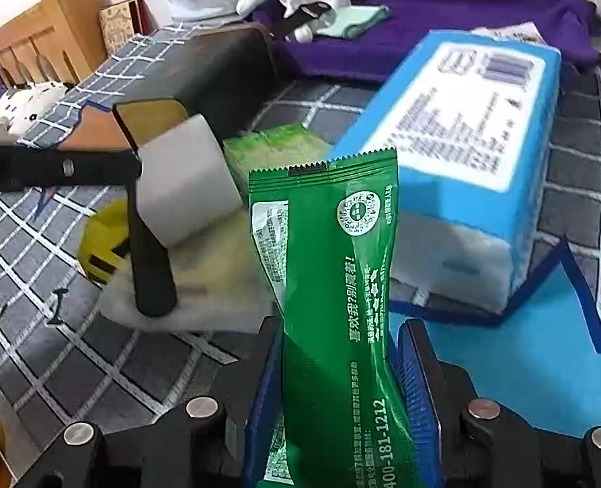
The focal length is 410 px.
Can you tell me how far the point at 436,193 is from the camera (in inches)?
5.83

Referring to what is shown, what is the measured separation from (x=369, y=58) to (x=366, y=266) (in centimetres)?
22.1

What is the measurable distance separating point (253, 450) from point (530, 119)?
0.172m

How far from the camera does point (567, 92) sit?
0.253 metres

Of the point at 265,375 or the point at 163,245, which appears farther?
the point at 163,245

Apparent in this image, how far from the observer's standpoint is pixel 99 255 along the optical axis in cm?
21.2

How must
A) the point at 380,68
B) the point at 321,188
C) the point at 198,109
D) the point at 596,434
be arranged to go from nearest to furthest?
the point at 596,434 → the point at 321,188 → the point at 198,109 → the point at 380,68

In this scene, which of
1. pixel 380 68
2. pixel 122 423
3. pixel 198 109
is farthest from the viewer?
pixel 380 68

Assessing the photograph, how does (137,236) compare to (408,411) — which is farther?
(137,236)

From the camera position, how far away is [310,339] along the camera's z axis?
0.115 metres

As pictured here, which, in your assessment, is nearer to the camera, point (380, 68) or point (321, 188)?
point (321, 188)

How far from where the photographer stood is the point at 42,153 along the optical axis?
14.4 centimetres

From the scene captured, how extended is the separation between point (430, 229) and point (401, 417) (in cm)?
7.5

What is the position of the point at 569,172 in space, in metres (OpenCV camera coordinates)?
(0.158, -0.041, 0.205)

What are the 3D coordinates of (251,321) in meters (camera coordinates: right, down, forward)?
(-0.021, 0.033, 0.174)

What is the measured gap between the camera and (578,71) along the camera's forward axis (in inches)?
8.70

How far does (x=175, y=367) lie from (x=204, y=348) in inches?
0.75

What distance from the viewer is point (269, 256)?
0.436ft

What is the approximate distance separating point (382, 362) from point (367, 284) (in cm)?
2.3

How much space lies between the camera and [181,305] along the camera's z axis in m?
0.182

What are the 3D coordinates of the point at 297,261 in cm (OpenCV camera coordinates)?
(-0.1, 0.5, 12.8)

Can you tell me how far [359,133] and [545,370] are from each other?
0.133m

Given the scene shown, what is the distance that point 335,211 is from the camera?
0.132 meters
